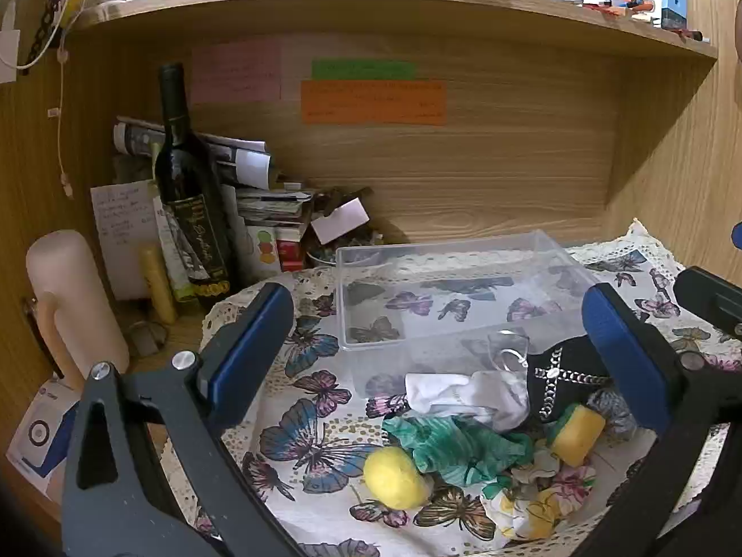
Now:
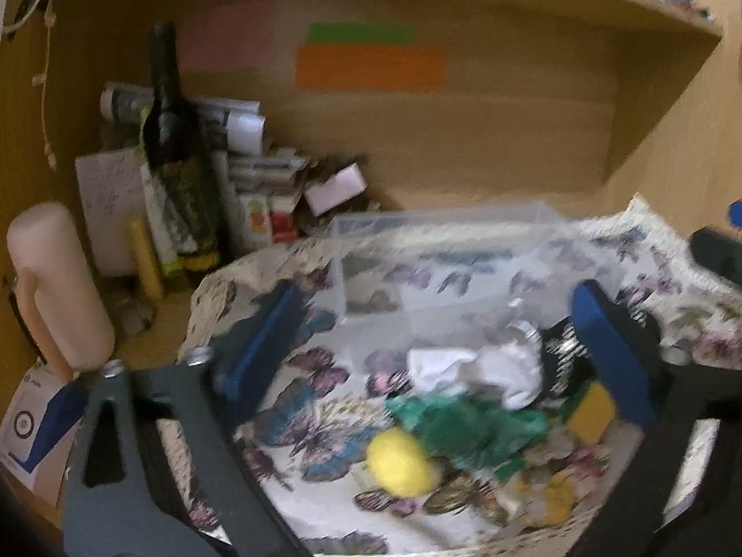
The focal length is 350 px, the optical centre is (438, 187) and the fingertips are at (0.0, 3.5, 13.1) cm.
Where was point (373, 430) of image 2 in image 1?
[371, 447]
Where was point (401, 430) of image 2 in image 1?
[396, 448]
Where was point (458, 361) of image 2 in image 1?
[452, 386]
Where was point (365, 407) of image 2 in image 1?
[364, 426]
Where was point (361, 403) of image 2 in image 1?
[360, 423]
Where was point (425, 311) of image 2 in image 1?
[425, 338]
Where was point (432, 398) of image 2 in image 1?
[427, 419]
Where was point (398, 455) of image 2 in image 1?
[392, 471]
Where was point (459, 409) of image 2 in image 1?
[451, 430]
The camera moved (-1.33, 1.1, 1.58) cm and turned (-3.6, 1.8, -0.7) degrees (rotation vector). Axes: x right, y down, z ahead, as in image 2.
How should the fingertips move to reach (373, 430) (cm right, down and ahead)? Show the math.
Match in image 1: (371, 447)
Lens distortion: too large to triangulate
Depth ≈ 20.5 cm
Right of the camera ≈ -4.7 cm
Down from the camera ≈ 17.5 cm
From the fingertips = (right, down, depth) - fingertips = (-4.7, 17.5, 20.5) - (0.0, 3.5, 13.1) = (-4.7, 14.0, 7.4) cm
Would closing now pinch that exact spot? no
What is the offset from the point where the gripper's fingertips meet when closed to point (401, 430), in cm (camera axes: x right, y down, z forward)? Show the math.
Match in image 1: (396, 448)
Lens distortion: too large to triangulate
Depth ≈ 17.3 cm
Right of the camera ≈ -2.2 cm
Down from the camera ≈ 14.7 cm
From the fingertips = (right, down, depth) - fingertips = (-2.2, 14.7, 17.3) - (0.0, 3.5, 13.1) = (-2.2, 11.2, 4.2) cm
Would closing now pinch that exact spot? no
